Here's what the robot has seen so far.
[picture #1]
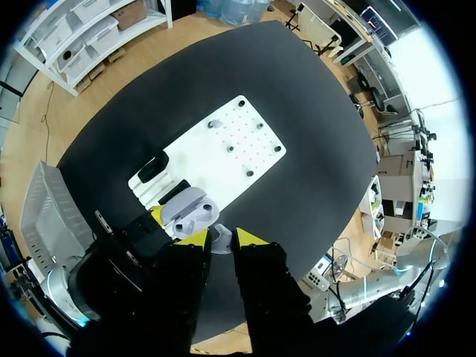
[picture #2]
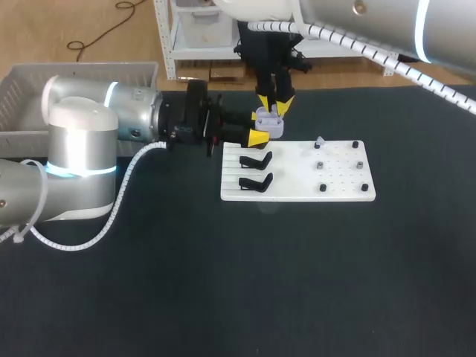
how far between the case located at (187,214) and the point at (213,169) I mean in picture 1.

Looks like 16.1 centimetres.

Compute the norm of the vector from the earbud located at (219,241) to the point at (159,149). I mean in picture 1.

Estimated: 23.7 centimetres.

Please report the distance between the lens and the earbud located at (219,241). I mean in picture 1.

10.1 centimetres or so.

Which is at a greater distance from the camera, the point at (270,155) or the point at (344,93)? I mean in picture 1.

The farther one is the point at (344,93).

